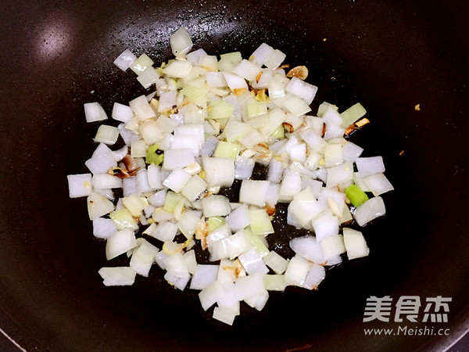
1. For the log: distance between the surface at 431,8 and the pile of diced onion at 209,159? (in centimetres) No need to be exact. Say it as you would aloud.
fifteen centimetres
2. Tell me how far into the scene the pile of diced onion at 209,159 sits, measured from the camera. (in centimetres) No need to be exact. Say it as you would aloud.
thirty-seven centimetres
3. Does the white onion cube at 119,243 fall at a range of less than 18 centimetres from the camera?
nope
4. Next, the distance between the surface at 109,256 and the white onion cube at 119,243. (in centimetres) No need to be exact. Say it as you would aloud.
one centimetre
